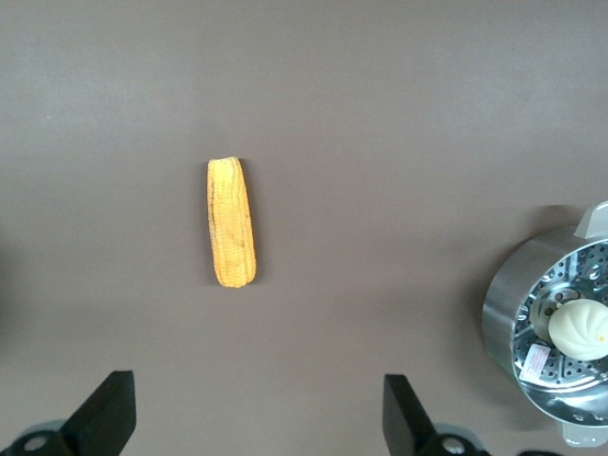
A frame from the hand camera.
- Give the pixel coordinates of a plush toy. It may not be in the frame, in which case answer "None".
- None
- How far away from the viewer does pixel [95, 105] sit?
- Roughly 49.7 centimeters.
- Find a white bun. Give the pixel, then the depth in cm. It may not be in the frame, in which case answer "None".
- [584, 328], 52.3 centimeters
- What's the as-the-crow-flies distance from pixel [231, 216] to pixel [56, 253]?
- Roughly 23.9 centimeters.
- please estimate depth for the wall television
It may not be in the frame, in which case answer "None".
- None
